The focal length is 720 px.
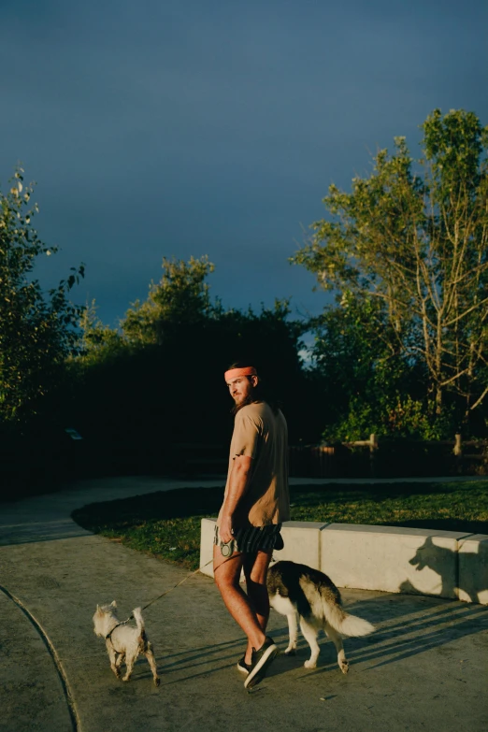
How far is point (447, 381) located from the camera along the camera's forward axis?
76.8 ft

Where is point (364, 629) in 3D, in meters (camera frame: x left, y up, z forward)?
(-0.74, -1.62, 4.40)

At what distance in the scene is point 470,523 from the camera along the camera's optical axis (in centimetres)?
898

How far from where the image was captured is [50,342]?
562 inches

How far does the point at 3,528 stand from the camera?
10.2m

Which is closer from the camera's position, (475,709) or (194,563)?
(475,709)

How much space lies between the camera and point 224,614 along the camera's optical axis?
5820 millimetres

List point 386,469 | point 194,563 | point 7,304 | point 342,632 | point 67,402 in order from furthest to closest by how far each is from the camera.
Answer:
point 386,469 → point 67,402 → point 7,304 → point 194,563 → point 342,632

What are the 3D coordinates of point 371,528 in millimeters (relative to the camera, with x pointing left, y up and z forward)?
(-1213, -1547, 6820)

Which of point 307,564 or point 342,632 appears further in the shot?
point 307,564

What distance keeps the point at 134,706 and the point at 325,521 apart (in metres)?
5.99

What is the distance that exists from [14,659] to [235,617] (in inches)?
61.5

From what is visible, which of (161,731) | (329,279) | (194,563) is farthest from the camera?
(329,279)

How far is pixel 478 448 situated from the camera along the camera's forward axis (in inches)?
872

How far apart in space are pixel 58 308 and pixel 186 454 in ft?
31.7

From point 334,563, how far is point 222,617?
1.46 meters

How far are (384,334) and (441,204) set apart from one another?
4739 millimetres

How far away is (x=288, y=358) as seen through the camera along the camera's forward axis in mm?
28531

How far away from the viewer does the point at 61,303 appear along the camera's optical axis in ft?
46.7

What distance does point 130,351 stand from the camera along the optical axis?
26.7 metres

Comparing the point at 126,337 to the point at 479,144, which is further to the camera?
the point at 126,337

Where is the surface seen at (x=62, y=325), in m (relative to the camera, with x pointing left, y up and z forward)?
(3.66, 0.81, 14.42)

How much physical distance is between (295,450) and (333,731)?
59.2 feet
